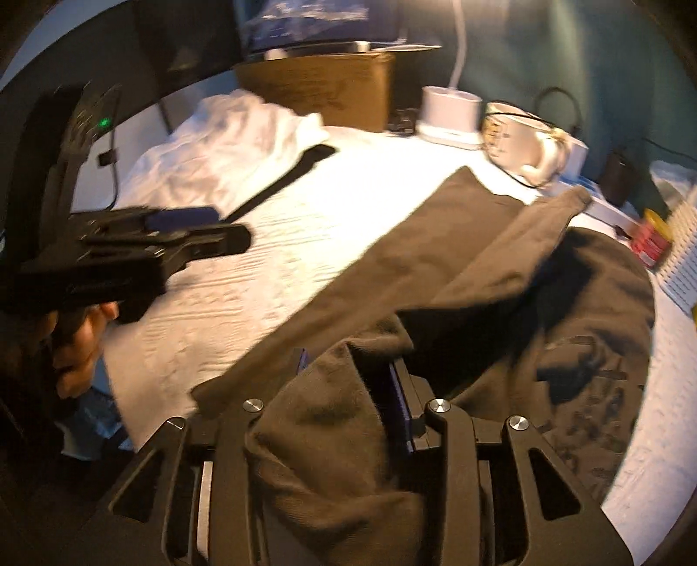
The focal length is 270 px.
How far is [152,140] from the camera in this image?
323mm

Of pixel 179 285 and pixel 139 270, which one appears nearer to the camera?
pixel 139 270

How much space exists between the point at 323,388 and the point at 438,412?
0.125 ft

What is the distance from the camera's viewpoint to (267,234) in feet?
0.776

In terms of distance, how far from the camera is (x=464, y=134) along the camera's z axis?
341mm

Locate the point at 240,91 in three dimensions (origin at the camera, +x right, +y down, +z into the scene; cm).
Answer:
(-16.9, -30.8, 32.0)

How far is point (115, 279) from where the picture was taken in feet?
0.259

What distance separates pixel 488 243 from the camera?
0.184 m

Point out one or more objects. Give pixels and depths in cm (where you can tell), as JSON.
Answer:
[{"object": "dark brown garment", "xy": [458, 261], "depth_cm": 17.6}, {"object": "dark printed graphic", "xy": [597, 383]}]

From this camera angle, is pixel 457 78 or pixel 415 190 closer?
pixel 415 190

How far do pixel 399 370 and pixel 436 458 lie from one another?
3.8 centimetres

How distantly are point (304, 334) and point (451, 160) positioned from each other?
0.293m

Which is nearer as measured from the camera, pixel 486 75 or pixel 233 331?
pixel 233 331

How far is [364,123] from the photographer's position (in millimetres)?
356

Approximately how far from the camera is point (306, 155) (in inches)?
12.49

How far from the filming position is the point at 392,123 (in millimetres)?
359

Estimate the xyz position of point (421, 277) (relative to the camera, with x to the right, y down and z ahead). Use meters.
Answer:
(0.050, -0.005, 0.175)
